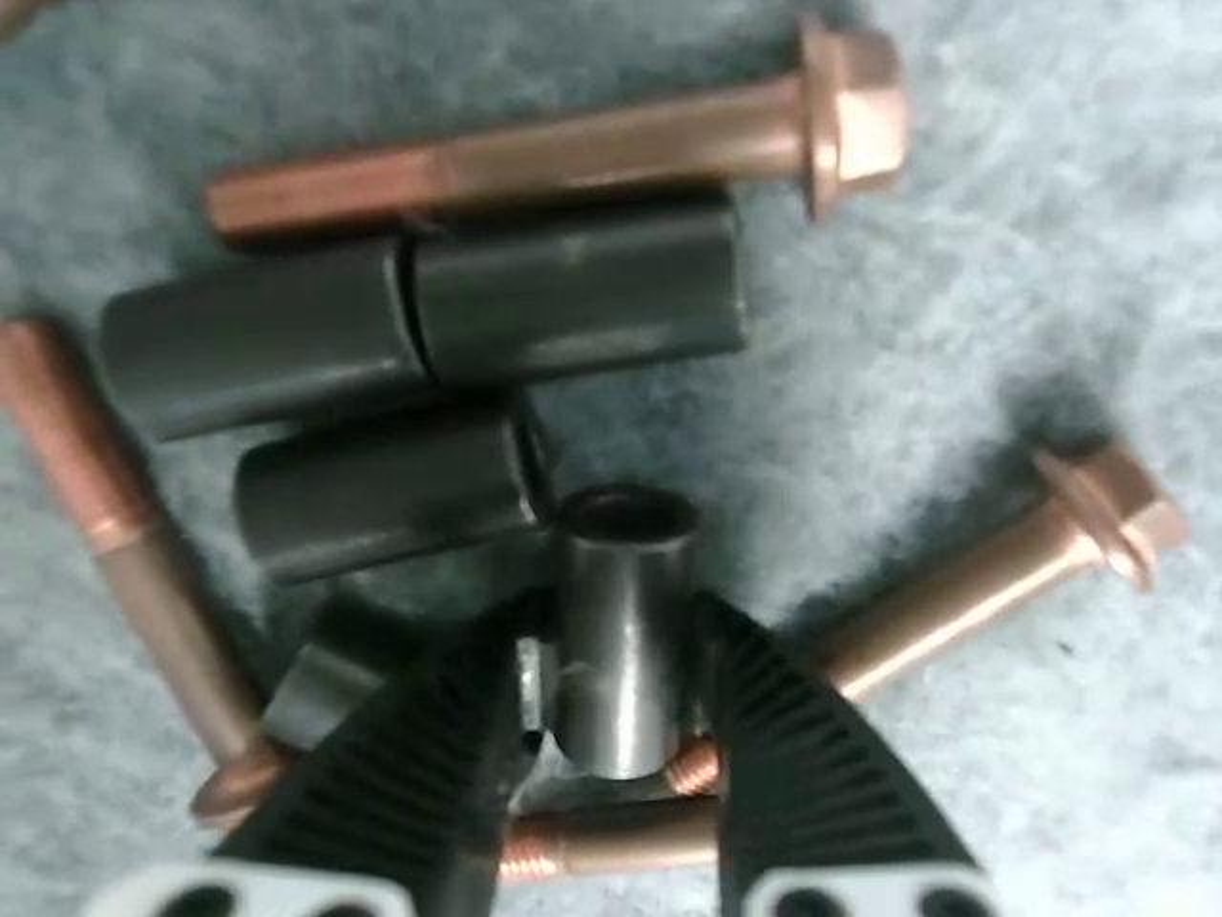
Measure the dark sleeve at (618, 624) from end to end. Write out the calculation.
Physical size ≈ 3.6 cm
Endpoints: (617, 484), (620, 780)
Size in the image = √((620 - 617)² + (780 - 484)²) = 296 px
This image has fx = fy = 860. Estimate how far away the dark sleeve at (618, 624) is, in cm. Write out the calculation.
Distance from the camera = focal length · physical size / size in the image = 860 · 3.6 / 296 = 10.5 cm
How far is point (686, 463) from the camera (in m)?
0.11
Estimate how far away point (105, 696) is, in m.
0.13
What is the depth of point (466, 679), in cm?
9.9
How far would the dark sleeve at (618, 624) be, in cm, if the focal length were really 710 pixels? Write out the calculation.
Distance from the camera = focal length · physical size / size in the image = 710 · 3.6 / 296 = 8.6 cm
